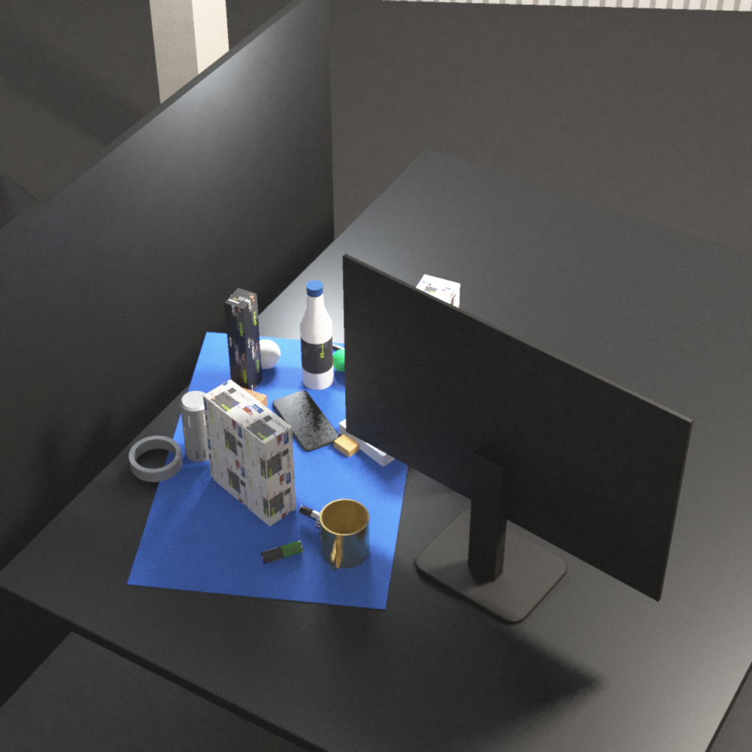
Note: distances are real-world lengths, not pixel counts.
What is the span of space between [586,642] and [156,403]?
4.244 feet

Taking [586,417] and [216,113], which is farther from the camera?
[216,113]

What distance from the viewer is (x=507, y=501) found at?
100.92 inches

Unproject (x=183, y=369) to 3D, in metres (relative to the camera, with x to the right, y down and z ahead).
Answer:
(-0.431, -0.014, 3.557)

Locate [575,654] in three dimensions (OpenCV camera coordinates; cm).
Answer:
(32.2, 44.9, 256.4)

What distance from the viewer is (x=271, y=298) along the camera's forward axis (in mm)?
3816

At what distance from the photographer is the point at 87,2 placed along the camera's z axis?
5.62m

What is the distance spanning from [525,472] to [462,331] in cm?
25.9

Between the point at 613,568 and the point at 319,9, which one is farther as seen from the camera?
the point at 319,9

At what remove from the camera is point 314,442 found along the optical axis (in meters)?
2.91

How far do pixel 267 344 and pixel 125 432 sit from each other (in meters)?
0.54

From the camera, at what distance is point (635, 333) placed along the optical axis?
315.7 cm

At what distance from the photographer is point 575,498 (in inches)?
96.66

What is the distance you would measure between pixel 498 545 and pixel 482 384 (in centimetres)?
31.4

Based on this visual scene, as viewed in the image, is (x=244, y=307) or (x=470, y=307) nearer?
(x=244, y=307)

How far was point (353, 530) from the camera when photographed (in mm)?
2750

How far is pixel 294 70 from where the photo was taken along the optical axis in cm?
353.0
